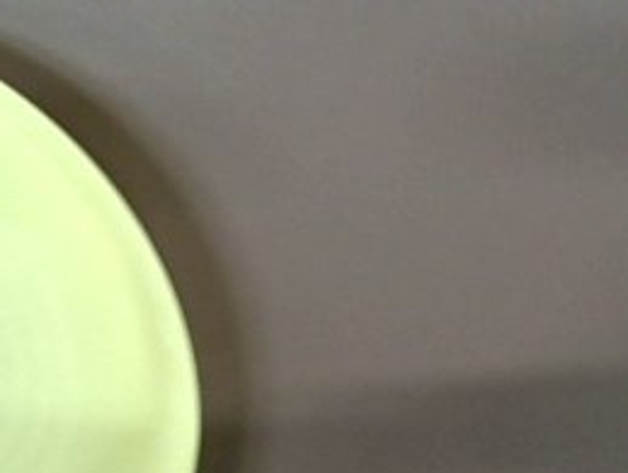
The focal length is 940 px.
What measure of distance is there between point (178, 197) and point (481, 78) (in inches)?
3.10

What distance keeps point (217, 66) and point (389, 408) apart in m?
0.097

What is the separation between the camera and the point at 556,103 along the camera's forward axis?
21.7cm

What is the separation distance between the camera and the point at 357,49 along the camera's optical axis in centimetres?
21.9

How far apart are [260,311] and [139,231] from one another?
0.037m

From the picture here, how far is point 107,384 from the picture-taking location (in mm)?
246

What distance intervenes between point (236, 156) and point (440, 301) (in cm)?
6.2

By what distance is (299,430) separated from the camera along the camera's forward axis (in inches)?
9.74

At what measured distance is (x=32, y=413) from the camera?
25.2 cm

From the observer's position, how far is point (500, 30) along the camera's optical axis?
0.702ft

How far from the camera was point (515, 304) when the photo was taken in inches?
9.10

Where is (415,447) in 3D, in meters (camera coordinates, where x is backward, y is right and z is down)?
(-0.245, 0.027, 0.056)

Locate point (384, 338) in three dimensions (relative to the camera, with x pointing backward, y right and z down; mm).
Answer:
(-238, 18, 26)

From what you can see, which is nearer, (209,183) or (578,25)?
(578,25)

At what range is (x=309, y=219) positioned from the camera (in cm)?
23.1

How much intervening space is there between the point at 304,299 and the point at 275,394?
28mm

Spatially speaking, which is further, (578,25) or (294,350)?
(294,350)

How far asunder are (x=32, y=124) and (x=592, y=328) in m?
0.144

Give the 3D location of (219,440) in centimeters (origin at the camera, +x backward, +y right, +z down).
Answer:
(-25.1, -2.5, 5.5)

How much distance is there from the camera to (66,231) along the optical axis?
235 mm
